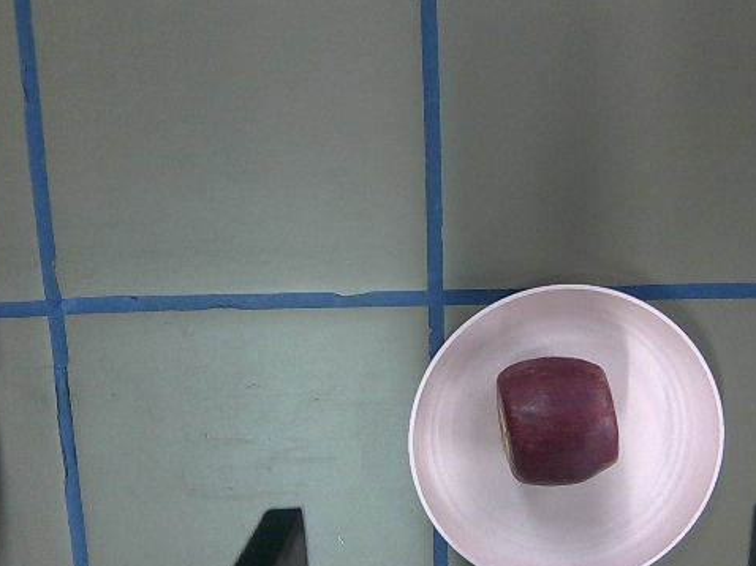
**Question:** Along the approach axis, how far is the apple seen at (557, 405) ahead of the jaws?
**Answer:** 24.4cm

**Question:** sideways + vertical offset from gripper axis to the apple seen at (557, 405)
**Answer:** right: 2.9cm, then down: 4.4cm

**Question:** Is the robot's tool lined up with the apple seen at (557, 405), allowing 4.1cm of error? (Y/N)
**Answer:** N

